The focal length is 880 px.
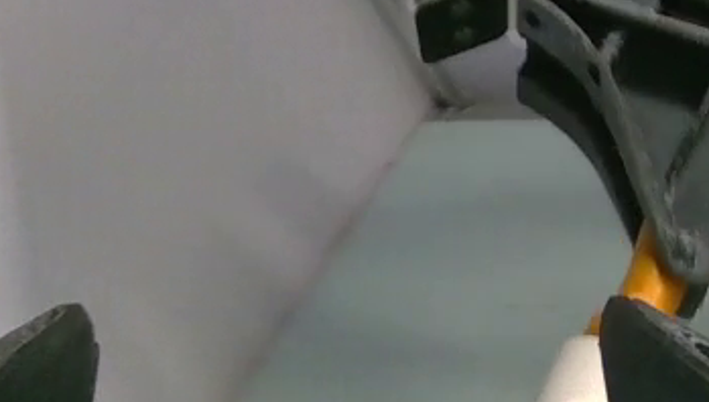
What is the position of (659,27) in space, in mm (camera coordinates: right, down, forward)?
(103, -59, 295)

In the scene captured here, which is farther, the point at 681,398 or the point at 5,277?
the point at 5,277

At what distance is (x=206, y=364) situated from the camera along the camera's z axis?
91.9cm

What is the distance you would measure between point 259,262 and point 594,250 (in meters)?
0.361

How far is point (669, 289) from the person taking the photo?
27.3cm

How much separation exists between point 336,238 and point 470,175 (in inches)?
6.98

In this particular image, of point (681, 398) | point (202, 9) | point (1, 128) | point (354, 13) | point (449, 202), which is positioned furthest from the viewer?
point (354, 13)

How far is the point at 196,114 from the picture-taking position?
0.897 m

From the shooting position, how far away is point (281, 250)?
985 mm

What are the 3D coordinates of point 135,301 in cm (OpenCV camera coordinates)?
(-21.6, 9.9, 85.6)

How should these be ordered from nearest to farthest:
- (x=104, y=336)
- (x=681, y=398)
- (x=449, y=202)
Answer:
(x=681, y=398) < (x=104, y=336) < (x=449, y=202)

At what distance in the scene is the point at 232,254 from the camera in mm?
939

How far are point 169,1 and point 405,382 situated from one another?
1.437 feet

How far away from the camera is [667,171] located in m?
0.286

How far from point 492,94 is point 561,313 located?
0.392 meters

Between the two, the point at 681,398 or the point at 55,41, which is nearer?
the point at 681,398

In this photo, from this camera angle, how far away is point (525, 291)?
0.830 meters

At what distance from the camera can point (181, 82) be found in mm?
881

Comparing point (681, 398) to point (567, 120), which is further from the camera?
point (567, 120)

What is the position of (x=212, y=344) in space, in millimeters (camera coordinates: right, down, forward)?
(-151, 152, 924)

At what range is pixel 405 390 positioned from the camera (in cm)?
82.2

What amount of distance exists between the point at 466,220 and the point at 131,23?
0.400 m

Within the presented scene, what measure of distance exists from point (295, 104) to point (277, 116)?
0.031 meters
